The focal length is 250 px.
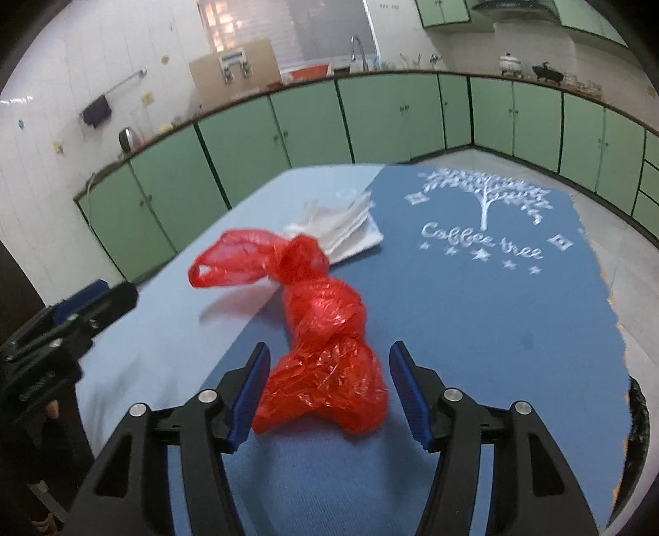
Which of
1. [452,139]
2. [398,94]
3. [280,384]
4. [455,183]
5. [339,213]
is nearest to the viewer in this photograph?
[280,384]

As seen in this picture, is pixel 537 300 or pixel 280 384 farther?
pixel 537 300

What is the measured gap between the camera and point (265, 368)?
10.8 centimetres

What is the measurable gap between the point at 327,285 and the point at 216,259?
0.095m

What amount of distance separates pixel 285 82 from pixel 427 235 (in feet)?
5.063

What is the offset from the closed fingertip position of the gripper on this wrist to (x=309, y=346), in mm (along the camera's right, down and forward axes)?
(-12, 0, 7)

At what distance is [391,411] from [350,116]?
1.717 meters

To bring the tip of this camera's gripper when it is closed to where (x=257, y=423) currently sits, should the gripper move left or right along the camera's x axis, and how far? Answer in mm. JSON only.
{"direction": "left", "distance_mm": 42}

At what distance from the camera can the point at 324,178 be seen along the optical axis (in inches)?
16.62

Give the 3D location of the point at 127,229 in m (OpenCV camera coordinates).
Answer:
(-1.247, -0.316, 1.162)

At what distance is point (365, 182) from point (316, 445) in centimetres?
35.3

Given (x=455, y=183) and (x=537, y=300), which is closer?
(x=537, y=300)

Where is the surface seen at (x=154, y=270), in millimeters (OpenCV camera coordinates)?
(-1172, -68, 1400)

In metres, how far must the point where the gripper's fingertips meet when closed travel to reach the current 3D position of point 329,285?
0.044

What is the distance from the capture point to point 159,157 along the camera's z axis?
105.7 centimetres

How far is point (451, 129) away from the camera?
1762mm

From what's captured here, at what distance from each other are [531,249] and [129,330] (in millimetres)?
470

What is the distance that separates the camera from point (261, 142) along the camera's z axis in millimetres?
1294

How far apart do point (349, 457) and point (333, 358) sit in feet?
0.196

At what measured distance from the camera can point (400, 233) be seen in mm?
254

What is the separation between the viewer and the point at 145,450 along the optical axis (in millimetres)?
45

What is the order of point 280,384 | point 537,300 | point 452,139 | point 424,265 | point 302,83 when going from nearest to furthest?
point 280,384
point 537,300
point 424,265
point 302,83
point 452,139

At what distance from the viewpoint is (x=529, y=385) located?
113 millimetres

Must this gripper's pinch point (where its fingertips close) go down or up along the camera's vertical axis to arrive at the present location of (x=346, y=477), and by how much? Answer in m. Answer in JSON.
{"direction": "down", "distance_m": 0.070}

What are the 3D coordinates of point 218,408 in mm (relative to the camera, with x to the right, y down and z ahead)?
(-36, 41, 69)

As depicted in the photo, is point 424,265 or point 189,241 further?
point 189,241

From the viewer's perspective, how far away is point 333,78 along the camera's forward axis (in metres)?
1.203
